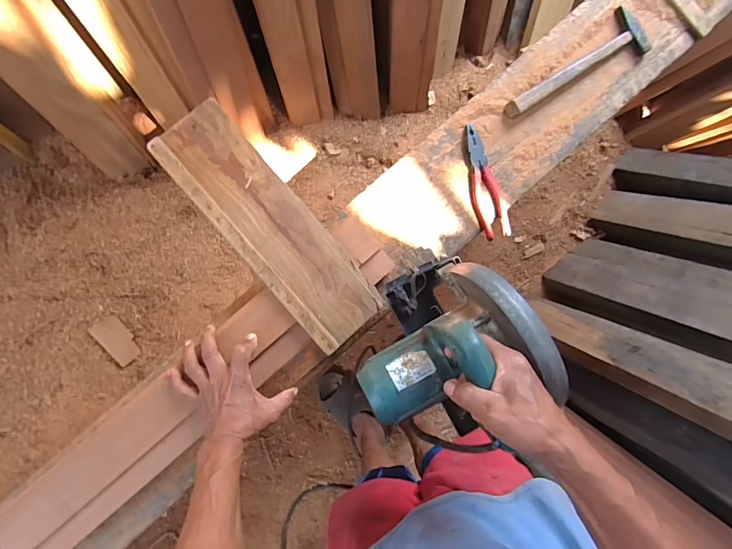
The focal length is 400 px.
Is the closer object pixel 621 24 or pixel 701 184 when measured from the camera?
pixel 621 24

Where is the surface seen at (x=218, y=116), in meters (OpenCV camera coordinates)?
(-0.213, -0.229, 0.582)

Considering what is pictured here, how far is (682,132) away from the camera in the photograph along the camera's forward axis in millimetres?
1143

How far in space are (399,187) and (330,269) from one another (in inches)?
7.54

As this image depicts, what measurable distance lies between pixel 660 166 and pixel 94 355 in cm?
145.3

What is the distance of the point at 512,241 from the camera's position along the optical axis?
4.181ft

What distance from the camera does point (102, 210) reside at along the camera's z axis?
2.685 ft

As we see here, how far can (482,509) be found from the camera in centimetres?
56.4

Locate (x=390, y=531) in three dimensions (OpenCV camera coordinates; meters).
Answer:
(0.037, 0.379, 0.592)

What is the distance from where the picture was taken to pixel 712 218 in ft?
3.149

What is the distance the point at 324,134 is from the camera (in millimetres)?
953

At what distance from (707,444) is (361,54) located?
3.359 feet

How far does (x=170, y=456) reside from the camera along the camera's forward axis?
1.895 feet

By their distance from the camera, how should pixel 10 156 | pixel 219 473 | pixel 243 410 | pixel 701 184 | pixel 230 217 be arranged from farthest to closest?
pixel 701 184, pixel 10 156, pixel 230 217, pixel 243 410, pixel 219 473

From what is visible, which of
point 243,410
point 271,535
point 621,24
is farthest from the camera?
point 271,535

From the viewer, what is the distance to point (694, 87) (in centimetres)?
106.1

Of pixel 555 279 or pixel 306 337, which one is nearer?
pixel 306 337

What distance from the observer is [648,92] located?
3.912 feet

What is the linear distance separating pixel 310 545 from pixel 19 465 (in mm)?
828

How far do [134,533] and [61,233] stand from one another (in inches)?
22.15

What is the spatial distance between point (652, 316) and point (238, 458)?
96.2cm

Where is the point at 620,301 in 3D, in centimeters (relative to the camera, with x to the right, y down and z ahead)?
(65.5, 6.9, 103.5)

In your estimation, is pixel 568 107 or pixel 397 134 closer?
pixel 568 107
